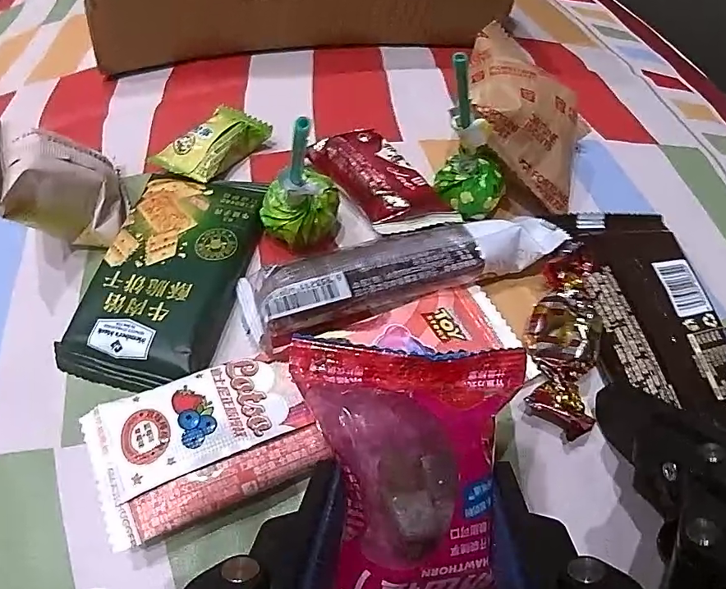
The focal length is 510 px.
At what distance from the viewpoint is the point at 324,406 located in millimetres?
105

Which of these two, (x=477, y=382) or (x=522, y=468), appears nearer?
(x=477, y=382)

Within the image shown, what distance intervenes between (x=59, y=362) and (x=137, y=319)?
32 millimetres

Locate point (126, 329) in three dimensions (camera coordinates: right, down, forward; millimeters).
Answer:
(-67, 8, 132)

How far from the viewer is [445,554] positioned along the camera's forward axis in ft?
0.303

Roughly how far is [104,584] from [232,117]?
16.8cm

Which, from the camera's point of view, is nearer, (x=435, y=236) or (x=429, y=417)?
(x=429, y=417)

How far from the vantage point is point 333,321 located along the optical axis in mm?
141

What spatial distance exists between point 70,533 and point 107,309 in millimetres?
65

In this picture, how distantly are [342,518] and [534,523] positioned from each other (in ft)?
0.128

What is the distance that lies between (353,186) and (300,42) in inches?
5.09

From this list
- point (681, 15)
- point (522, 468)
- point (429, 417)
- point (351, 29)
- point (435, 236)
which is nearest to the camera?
point (429, 417)

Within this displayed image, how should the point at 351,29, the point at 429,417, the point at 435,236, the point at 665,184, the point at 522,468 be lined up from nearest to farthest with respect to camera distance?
the point at 429,417
the point at 522,468
the point at 435,236
the point at 665,184
the point at 351,29

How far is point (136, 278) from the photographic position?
144 millimetres

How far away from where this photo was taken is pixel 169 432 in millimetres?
113

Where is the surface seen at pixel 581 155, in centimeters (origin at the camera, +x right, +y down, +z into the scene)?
(10.1, -6.8, 21.6)

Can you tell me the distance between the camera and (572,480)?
0.412 feet

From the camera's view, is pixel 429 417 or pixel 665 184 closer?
pixel 429 417

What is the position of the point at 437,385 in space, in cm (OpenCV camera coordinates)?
(1.6, 1.9, 10.4)

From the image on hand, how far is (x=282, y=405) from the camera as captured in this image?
4.75 inches

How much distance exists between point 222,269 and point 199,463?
62mm

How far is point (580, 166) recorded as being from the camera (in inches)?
8.31

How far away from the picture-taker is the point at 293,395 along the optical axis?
4.82 inches
